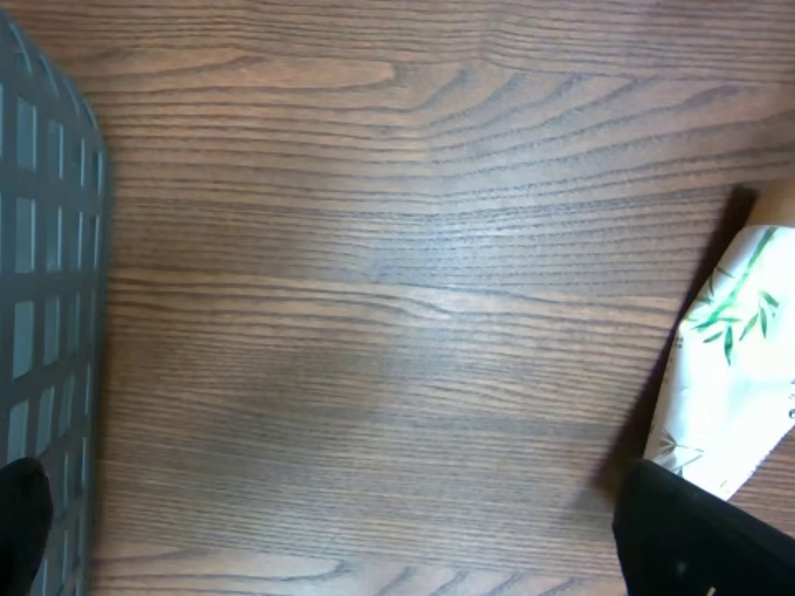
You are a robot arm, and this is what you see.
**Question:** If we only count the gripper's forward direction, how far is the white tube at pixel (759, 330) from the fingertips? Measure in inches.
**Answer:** 6.4 inches

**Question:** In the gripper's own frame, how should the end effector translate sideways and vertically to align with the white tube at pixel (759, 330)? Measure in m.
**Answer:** right by 0.220 metres, then down by 0.059 metres

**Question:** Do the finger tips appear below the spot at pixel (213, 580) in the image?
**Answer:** no

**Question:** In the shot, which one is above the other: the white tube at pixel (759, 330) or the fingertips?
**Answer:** the white tube at pixel (759, 330)

